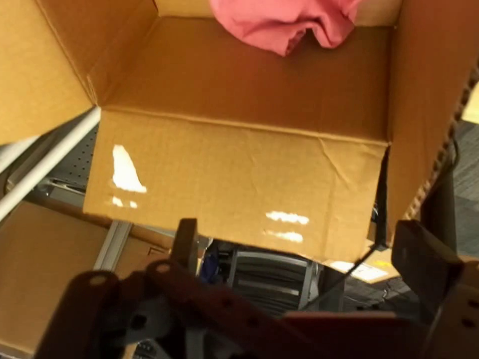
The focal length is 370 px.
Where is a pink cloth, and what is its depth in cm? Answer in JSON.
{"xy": [269, 23], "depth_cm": 37.4}
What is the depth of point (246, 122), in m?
0.33
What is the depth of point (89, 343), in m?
0.08
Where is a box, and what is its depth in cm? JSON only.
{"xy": [247, 133], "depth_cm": 32.7}
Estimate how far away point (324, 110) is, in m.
0.33
